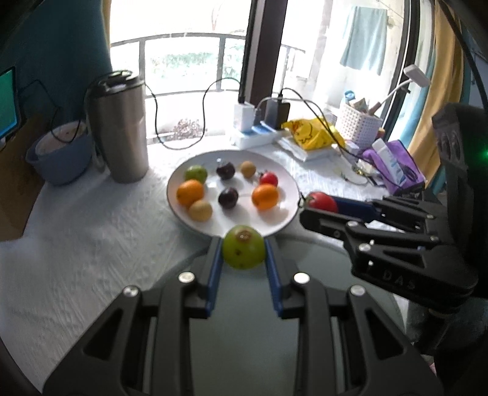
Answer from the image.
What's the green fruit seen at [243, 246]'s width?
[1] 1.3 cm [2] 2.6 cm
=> [2] 2.6 cm
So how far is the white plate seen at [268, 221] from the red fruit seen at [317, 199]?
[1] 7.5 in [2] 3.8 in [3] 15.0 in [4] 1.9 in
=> [2] 3.8 in
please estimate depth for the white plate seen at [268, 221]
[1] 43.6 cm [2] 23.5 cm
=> [2] 23.5 cm
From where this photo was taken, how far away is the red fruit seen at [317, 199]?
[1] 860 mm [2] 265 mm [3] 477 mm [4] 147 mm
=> [4] 147 mm
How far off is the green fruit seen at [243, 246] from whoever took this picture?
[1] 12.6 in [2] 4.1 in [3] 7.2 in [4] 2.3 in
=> [2] 4.1 in
